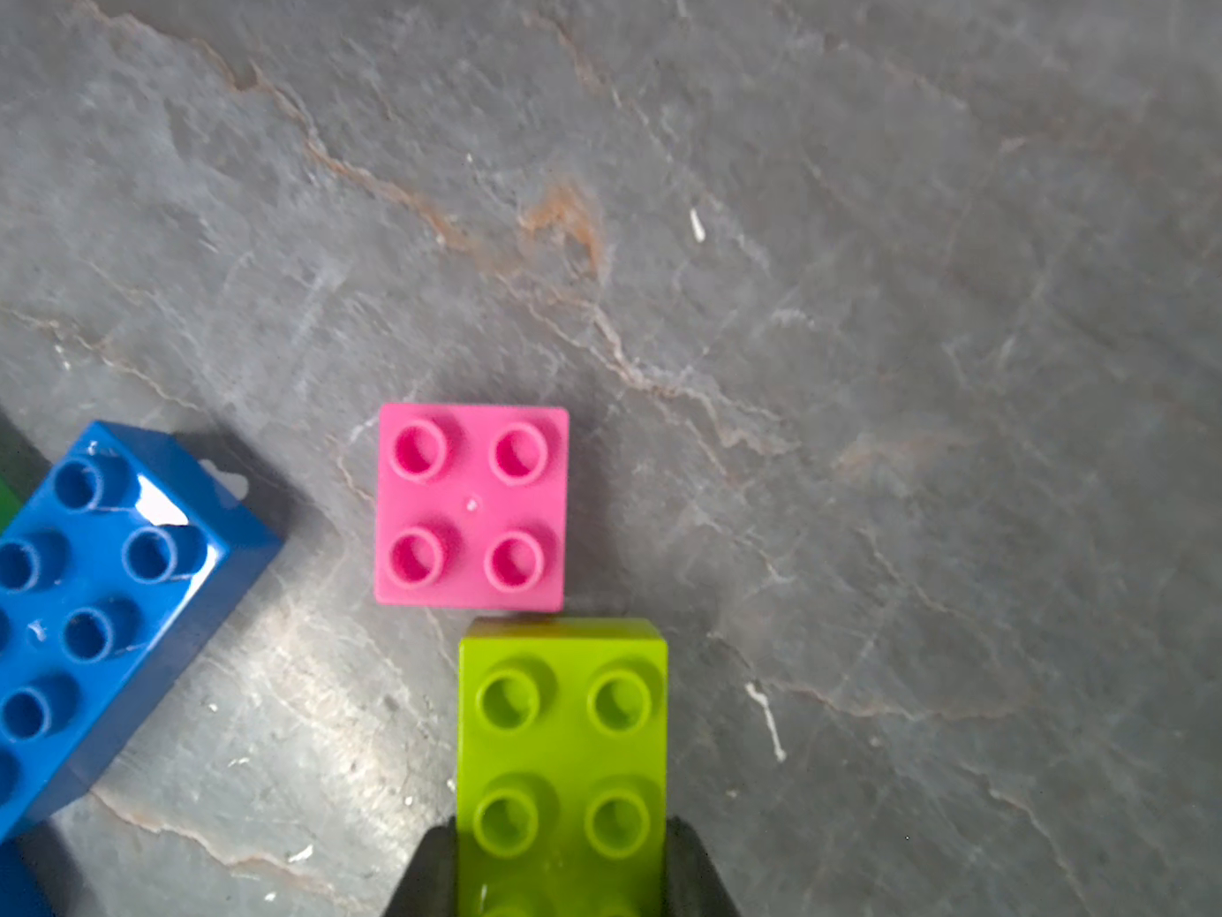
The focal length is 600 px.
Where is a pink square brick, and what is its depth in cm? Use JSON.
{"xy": [471, 512], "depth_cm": 9.9}
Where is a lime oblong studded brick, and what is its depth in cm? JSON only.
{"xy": [565, 682], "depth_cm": 8.9}
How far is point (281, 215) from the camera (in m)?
0.118
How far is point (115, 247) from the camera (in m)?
0.119
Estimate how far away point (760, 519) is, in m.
0.116
